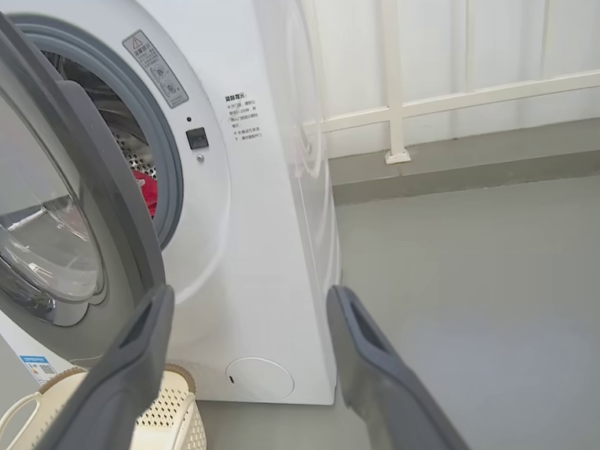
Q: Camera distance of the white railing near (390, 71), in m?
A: 0.972
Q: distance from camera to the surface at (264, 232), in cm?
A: 41.6
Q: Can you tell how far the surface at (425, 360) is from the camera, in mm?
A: 617
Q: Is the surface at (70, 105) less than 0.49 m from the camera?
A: Yes
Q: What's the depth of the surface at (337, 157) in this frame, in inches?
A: 44.9
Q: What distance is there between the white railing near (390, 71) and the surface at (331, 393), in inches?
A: 30.4
